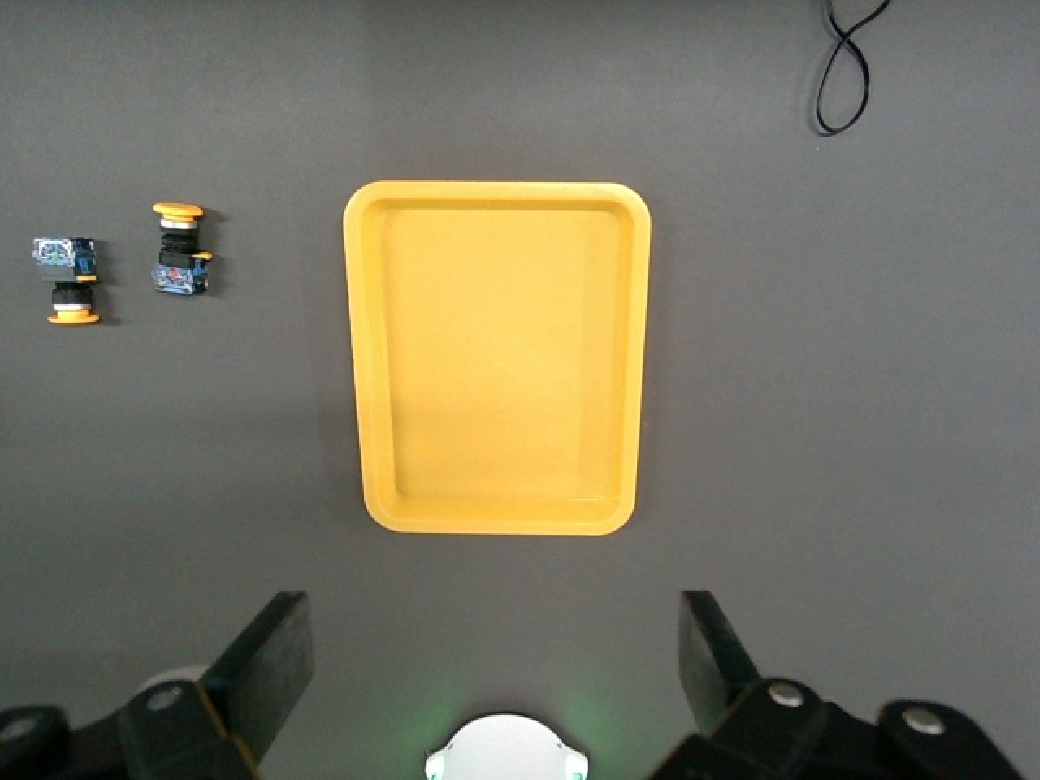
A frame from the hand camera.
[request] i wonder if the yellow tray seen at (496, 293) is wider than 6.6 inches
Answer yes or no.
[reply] yes
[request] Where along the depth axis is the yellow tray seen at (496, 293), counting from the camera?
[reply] Somewhere near 58.5 centimeters.
